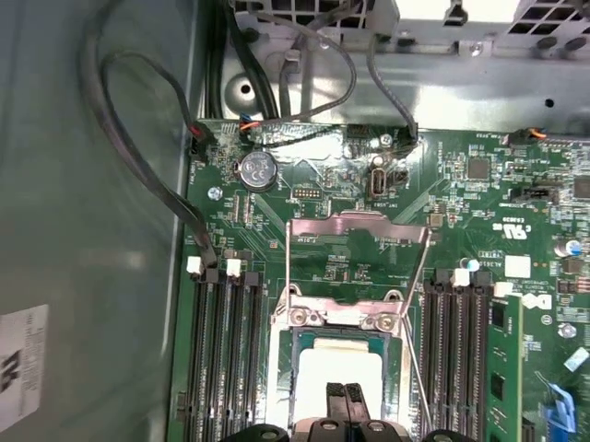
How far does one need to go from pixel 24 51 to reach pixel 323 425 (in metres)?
0.129

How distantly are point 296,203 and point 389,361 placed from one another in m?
0.098

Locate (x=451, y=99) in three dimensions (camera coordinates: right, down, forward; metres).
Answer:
(0.094, -0.075, 0.220)

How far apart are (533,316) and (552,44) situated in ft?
0.531

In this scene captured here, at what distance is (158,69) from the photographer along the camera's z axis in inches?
5.82

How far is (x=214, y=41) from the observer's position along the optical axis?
231 millimetres

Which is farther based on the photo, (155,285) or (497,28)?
(155,285)

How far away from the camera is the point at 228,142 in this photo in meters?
0.209

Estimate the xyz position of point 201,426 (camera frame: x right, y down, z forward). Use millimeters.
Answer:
(-50, 107, 193)

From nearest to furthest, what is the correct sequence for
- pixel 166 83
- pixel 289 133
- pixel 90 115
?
1. pixel 90 115
2. pixel 166 83
3. pixel 289 133

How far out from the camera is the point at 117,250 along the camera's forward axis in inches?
5.59

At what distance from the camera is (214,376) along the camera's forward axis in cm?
19.5

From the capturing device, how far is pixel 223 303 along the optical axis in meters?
0.197

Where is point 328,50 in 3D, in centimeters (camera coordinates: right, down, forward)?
(2.1, -10.8, 22.6)

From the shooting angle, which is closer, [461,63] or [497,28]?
[497,28]

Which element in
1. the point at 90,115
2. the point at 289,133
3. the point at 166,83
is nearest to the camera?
the point at 90,115

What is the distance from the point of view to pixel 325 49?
22.6 centimetres

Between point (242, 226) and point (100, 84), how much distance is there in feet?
0.356

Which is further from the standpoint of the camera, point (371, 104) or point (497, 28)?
point (371, 104)

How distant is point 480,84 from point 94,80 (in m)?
0.210

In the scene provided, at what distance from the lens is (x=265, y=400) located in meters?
0.194

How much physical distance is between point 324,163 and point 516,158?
10.7cm

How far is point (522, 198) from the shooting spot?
195mm
